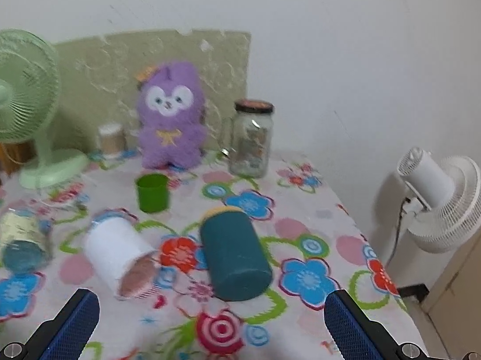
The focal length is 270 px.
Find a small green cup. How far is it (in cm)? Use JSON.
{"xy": [152, 190], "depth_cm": 39.3}
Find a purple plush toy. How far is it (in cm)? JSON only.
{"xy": [170, 105], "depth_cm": 49.0}
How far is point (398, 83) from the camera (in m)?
0.53
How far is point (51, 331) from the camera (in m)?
0.07
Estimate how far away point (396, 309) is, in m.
0.26
